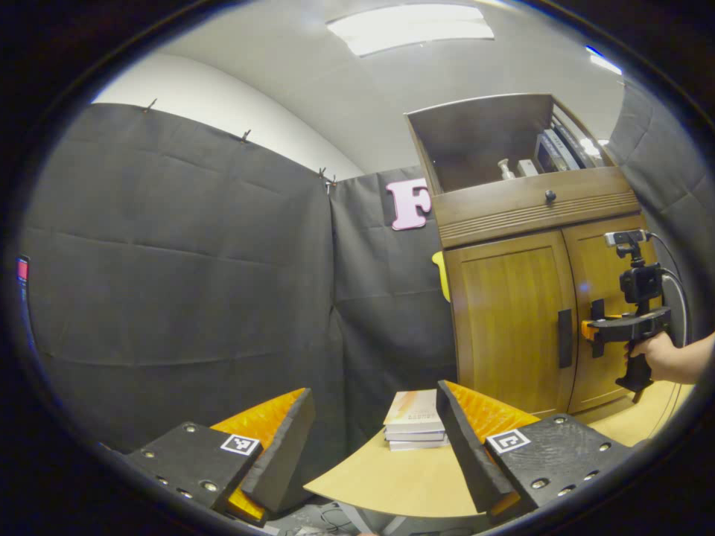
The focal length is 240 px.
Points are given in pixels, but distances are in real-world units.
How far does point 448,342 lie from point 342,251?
78.7 centimetres

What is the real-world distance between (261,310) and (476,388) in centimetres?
78.0

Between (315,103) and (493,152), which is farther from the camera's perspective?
(315,103)

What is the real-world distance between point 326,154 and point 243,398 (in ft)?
8.12

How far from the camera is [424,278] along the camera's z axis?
1.16 m

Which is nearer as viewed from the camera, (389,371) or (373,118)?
(389,371)

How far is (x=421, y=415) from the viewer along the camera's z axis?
1.882 feet

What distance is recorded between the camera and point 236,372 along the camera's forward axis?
670 millimetres

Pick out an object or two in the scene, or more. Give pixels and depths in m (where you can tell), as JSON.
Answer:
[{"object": "double-door shoe cabinet", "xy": [536, 298], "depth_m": 0.440}, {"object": "bench", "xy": [410, 476]}]

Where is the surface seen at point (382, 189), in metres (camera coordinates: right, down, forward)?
(0.152, -0.561, 1.417)

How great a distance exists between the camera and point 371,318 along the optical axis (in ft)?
3.87

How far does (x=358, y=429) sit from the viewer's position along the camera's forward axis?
99.3 centimetres

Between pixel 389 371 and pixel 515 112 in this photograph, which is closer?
pixel 515 112

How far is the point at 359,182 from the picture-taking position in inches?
58.72

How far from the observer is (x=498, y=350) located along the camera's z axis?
47.0 centimetres

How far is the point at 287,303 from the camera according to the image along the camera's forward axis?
960 millimetres

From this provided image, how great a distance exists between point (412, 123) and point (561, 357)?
1.03 meters

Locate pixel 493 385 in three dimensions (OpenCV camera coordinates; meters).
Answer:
(0.338, 0.336, 0.460)
